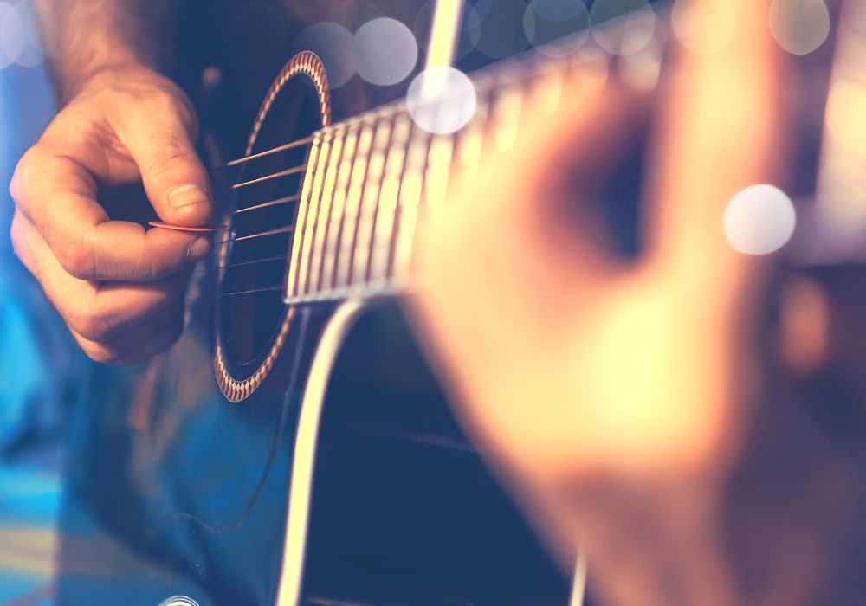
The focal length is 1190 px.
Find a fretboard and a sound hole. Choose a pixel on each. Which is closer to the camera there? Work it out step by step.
Fretboard: pixel (411, 176), depth ≈ 31.3 cm
Sound hole: pixel (265, 228), depth ≈ 39.2 cm
Compare the depths: 31.3 < 39.2
Answer: fretboard
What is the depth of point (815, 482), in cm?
26.5
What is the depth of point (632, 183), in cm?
27.9
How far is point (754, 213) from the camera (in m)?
0.26
